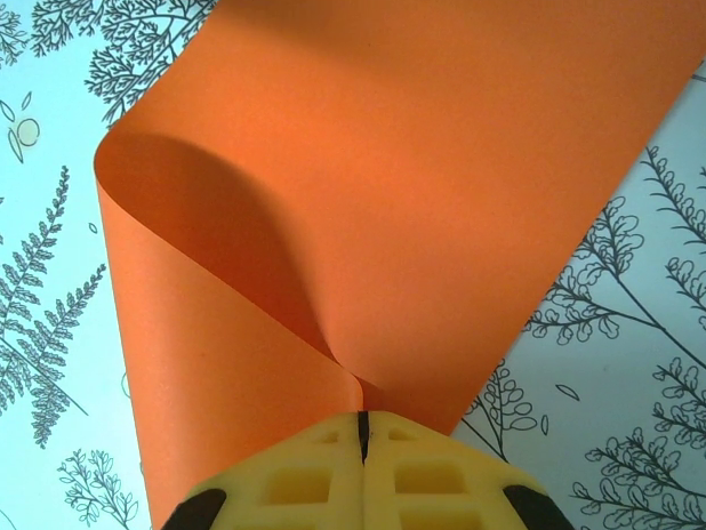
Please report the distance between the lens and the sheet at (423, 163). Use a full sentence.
The distance between the camera and the sheet at (423, 163) comes out to 94 mm.
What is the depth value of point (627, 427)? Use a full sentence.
Seen from the camera, point (627, 427) lies at a depth of 85 mm.
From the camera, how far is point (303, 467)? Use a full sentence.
From where the picture was taken, point (303, 467) is about 70 mm away.
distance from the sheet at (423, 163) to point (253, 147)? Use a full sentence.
The straight-line distance between the sheet at (423, 163) and point (253, 147) is 39 mm.
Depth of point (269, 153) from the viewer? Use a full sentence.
Point (269, 153) sits 101 mm from the camera.
